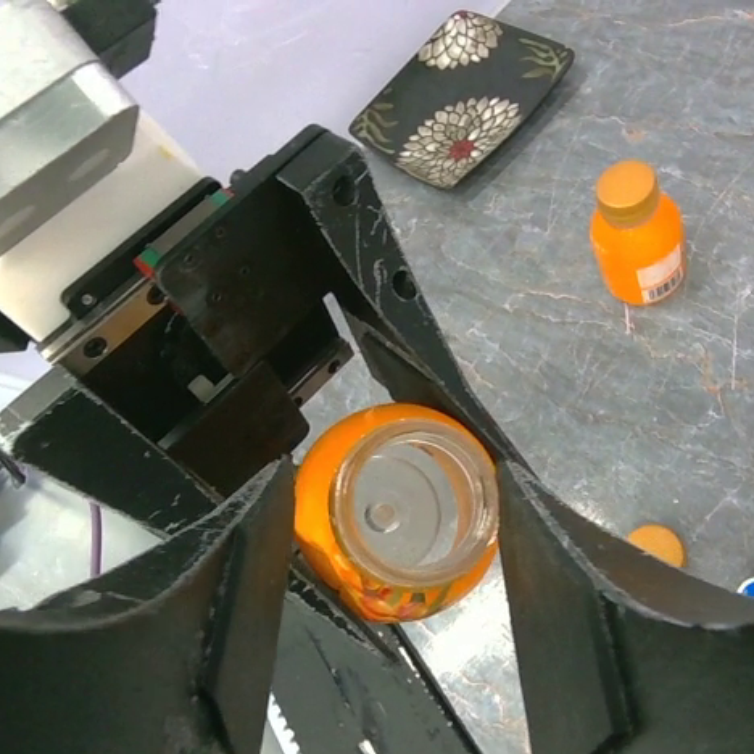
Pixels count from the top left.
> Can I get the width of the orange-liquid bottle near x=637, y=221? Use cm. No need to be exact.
6cm
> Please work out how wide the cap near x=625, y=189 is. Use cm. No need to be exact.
4cm
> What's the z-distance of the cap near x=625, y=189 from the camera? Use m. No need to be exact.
0.42m
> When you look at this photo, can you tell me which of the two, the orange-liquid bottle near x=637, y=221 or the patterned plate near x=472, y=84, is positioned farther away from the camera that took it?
the patterned plate
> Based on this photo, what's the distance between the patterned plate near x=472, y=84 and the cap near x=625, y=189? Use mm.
331mm
